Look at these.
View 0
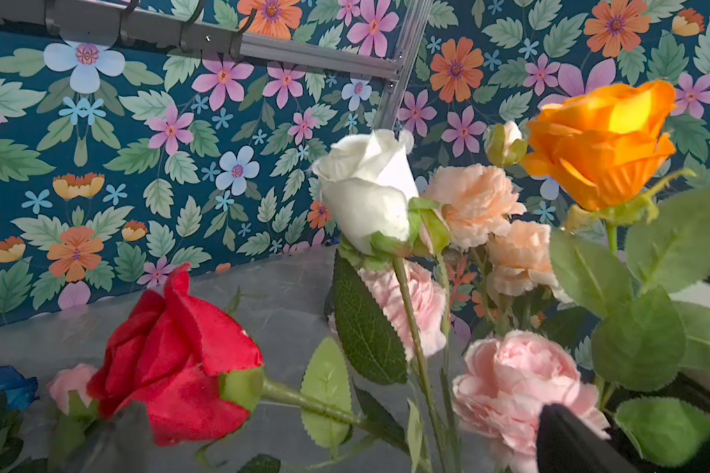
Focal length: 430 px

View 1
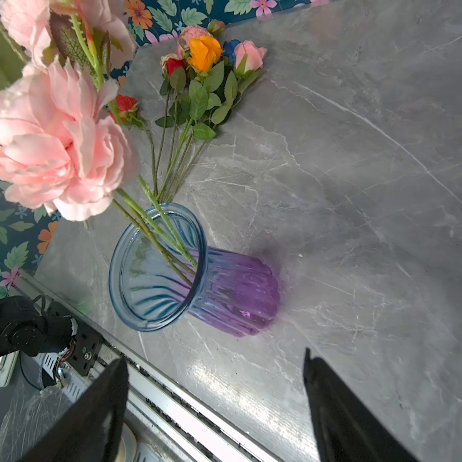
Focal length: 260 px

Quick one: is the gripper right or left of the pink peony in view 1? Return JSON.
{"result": "right"}
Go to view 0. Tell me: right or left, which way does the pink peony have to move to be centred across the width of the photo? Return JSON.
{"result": "left"}
